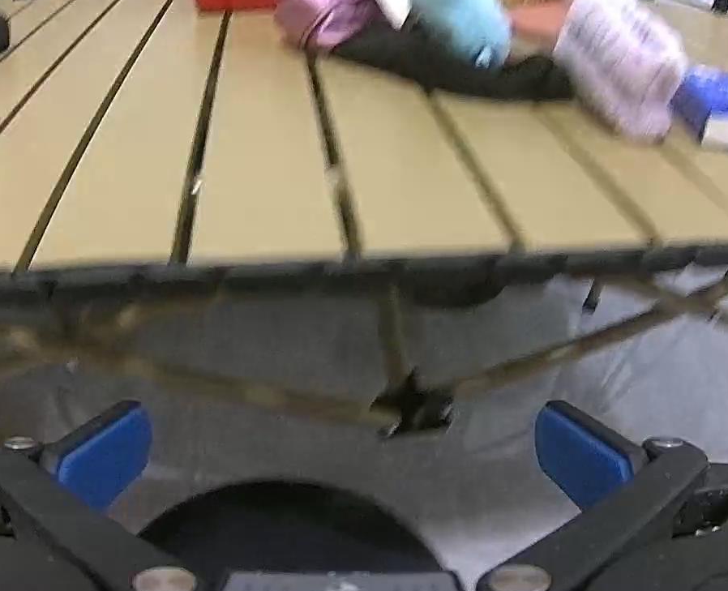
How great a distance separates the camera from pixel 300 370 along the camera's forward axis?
2.728ft

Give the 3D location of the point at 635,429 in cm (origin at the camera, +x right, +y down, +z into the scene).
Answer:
(37.4, 18.8, 76.5)

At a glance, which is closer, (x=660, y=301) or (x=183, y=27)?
(x=660, y=301)

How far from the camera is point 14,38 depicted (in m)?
0.430

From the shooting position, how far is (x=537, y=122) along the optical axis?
0.303m

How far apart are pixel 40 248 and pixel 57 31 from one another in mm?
352

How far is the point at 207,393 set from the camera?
340 mm

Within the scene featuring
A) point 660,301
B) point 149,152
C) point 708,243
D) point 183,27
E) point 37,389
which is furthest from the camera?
point 37,389

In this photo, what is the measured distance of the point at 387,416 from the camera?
38.1 centimetres

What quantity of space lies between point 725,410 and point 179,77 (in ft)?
2.804

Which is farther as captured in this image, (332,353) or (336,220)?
(332,353)

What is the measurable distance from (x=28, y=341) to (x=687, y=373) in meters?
0.883

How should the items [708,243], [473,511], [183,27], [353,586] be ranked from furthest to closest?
1. [473,511]
2. [183,27]
3. [708,243]
4. [353,586]

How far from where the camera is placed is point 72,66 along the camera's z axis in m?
0.362

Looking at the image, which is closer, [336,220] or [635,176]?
[336,220]

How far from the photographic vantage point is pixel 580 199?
0.243 meters

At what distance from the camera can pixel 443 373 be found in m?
0.841

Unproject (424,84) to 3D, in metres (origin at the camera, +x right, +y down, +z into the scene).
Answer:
(0.035, -0.119, 0.328)

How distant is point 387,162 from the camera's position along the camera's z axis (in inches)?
10.17

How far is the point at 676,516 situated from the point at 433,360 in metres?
0.784

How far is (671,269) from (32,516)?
0.229 m

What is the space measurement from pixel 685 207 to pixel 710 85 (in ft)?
0.424

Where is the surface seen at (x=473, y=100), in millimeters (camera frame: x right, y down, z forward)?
(61, -107, 320)
